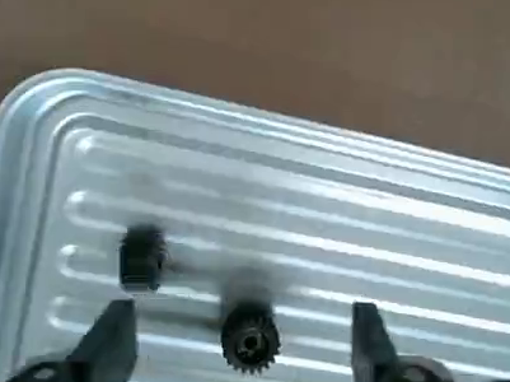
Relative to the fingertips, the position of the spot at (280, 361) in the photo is lower.
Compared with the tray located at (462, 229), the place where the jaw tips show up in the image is lower.
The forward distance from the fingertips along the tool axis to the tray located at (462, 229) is 4.2 centimeters.
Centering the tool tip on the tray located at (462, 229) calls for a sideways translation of 8.3 centimeters to the right.
